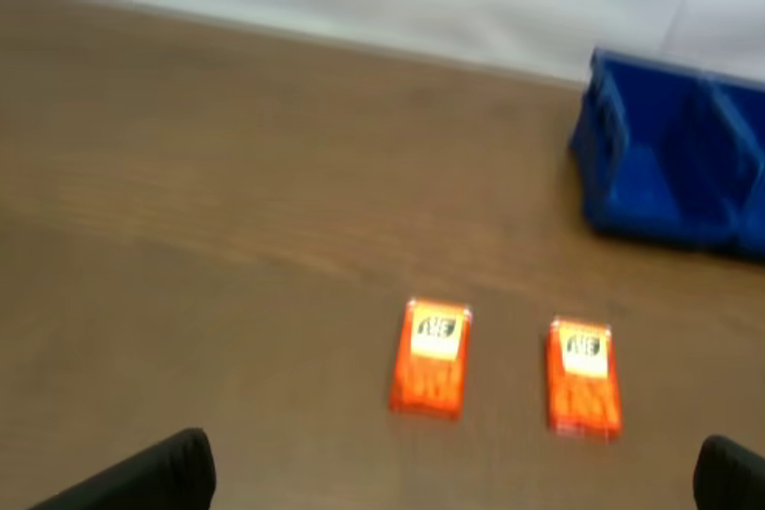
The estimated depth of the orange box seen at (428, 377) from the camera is 26.5 cm.
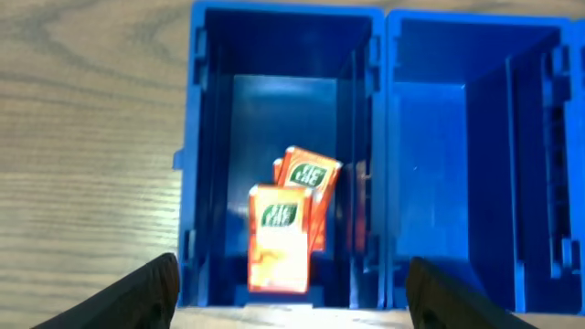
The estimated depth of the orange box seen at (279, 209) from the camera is 17.6 cm.
